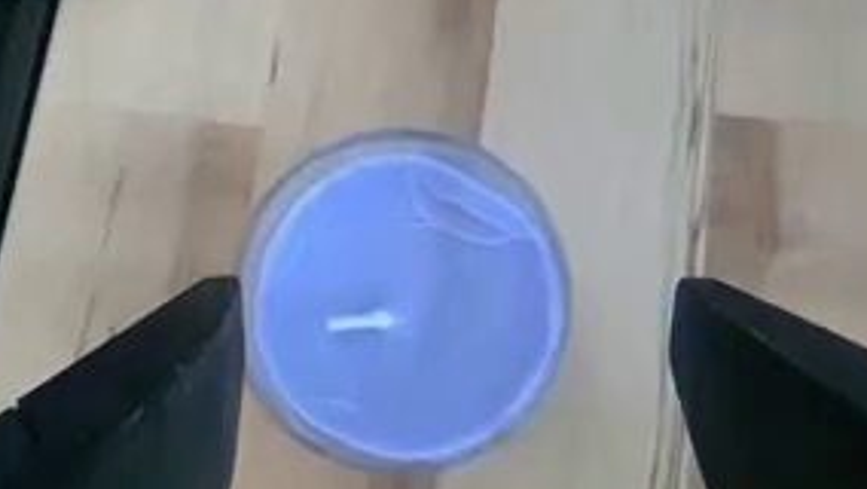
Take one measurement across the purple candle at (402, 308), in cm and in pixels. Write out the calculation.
Actual size ~ 5.3 cm
Endpoints: (402, 132), (402, 469)
Size in the image = 469 - 132 = 337 px
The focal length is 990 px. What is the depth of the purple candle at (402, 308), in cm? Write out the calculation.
Distance = focal length * actual size / size in the image = 990 * 5.3 / 337 = 15.6 cm
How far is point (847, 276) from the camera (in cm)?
18.1
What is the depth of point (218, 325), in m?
0.091
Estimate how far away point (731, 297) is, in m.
0.099
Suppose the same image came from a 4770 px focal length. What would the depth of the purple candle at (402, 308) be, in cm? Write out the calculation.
Distance = focal length * actual size / size in the image = 4770 * 5.3 / 337 = 75.0 cm
